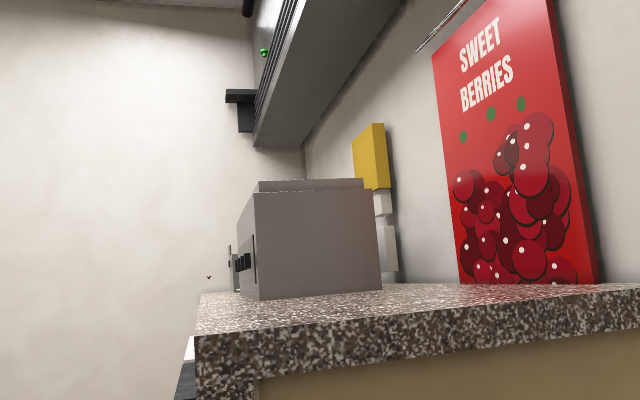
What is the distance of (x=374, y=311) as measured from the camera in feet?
2.377

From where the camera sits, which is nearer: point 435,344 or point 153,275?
point 435,344

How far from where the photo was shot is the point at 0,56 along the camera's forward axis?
10.151ft

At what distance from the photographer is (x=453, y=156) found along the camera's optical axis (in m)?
1.395

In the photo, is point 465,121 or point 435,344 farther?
point 465,121

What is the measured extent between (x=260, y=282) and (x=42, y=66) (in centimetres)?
268.9

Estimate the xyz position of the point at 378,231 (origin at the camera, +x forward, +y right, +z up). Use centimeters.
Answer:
(192.2, 23.8, -12.8)

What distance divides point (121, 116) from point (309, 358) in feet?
9.919

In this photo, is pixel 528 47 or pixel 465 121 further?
pixel 465 121

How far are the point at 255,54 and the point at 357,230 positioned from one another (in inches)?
88.98

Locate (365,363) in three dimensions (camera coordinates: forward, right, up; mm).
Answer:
(630, 61, -218)

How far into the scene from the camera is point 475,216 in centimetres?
129.7

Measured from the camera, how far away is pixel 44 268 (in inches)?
115.89

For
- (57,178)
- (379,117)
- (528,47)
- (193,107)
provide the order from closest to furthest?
(528,47)
(379,117)
(57,178)
(193,107)

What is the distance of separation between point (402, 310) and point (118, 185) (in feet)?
9.337

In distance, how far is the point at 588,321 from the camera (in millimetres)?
722

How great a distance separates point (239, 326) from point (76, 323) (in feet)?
8.960

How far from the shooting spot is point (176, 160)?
10.659 ft

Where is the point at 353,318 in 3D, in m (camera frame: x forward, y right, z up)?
(0.644, 0.046, -0.162)

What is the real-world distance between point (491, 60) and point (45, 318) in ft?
9.600

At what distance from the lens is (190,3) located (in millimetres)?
3433

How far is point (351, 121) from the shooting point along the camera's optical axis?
2.405 m

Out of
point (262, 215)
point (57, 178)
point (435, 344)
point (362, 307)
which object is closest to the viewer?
point (435, 344)
